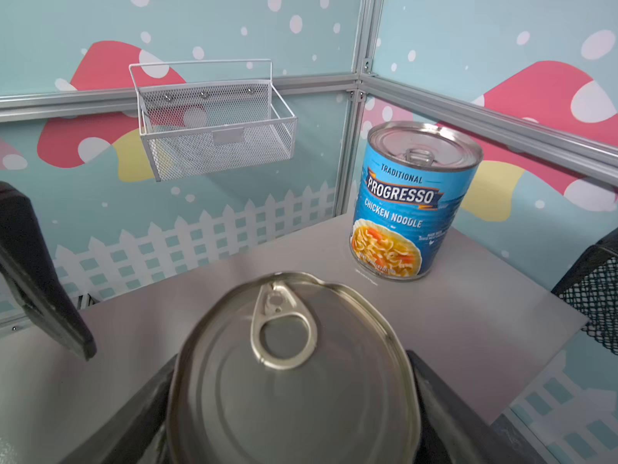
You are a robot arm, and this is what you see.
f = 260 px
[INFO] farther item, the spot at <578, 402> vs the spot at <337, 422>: spot at <578, 402>
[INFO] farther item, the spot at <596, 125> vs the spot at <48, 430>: spot at <596, 125>
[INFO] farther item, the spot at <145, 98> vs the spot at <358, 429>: spot at <145, 98>
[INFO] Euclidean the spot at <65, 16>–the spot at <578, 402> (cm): 96
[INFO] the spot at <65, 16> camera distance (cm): 36
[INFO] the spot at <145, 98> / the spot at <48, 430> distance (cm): 46
